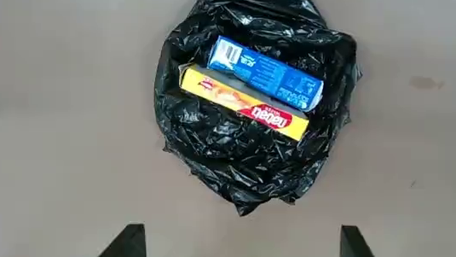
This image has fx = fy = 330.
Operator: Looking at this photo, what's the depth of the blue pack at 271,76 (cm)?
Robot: around 51.4 cm
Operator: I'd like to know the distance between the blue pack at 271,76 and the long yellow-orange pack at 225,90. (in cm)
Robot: around 7.8 cm
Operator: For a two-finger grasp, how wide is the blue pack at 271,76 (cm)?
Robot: around 5.1 cm
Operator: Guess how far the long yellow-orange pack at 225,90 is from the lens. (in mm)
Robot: around 485 mm
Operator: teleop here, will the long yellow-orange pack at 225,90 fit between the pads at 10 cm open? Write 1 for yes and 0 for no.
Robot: 1
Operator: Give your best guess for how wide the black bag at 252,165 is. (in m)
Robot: around 0.322 m
